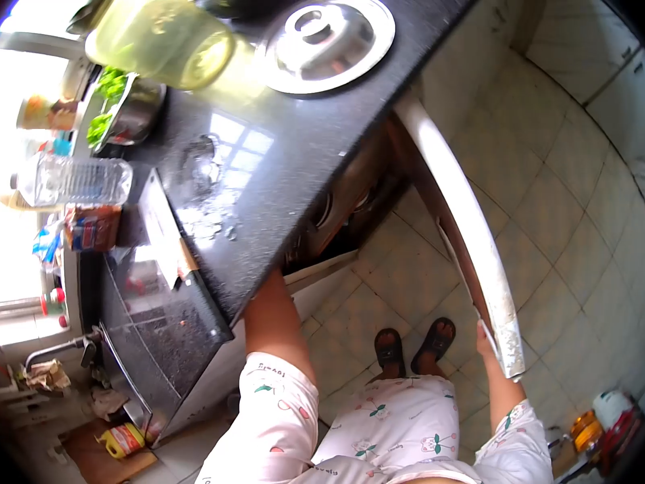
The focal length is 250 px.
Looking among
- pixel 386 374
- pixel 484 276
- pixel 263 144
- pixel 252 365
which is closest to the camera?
pixel 484 276

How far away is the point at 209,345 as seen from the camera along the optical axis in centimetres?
28.4

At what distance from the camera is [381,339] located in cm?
93.6

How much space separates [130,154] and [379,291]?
951mm

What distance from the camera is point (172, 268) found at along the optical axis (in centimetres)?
29.0

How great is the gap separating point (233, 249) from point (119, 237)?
0.36 m

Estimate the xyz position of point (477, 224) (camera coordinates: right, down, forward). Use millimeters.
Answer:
(139, -15, 190)

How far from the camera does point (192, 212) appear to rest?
27.4 cm

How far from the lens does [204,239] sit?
0.27 metres

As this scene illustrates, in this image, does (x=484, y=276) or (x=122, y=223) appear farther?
(x=122, y=223)

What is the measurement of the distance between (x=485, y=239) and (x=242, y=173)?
245 millimetres

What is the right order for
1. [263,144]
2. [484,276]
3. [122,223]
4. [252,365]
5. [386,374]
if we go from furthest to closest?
1. [386,374]
2. [122,223]
3. [252,365]
4. [263,144]
5. [484,276]

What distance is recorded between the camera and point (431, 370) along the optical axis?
2.517 ft

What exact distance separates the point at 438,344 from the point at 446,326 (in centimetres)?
7.9

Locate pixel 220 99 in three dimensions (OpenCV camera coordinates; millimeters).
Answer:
(-126, -176, 251)

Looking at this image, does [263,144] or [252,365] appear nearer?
[263,144]

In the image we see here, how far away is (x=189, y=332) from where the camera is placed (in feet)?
0.99

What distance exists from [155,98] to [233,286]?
1.094ft

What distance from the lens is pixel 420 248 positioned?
2.903ft

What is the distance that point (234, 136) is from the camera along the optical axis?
0.800 ft

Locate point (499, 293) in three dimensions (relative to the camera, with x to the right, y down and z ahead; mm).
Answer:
(162, 48, 181)

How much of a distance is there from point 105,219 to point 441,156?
54.0cm
